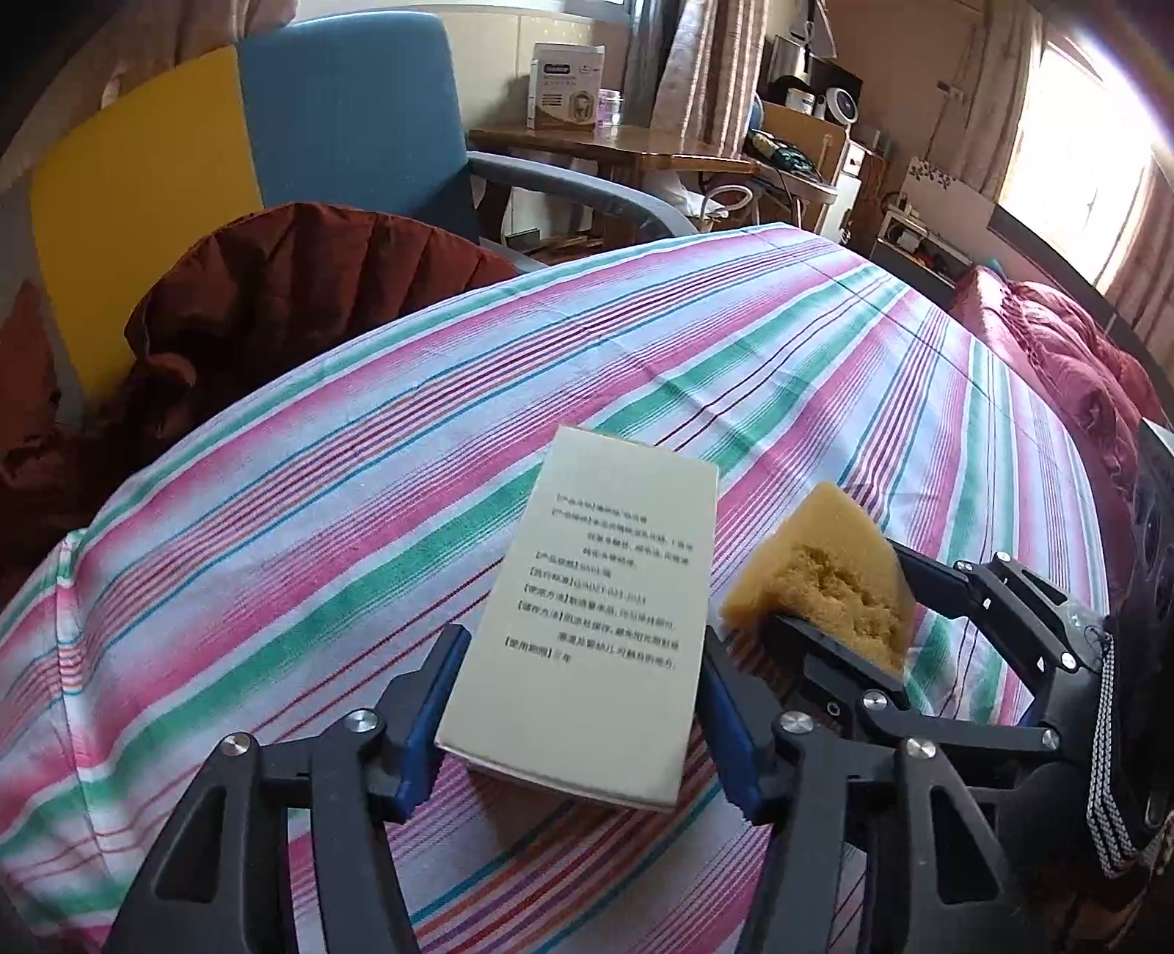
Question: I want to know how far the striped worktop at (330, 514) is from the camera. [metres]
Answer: Estimated at 0.163m.

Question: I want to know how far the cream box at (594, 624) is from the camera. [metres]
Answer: Estimated at 0.096m.

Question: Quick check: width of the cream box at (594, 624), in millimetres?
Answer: Close to 49mm.

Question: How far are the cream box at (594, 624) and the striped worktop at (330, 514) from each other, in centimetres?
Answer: 12.5cm

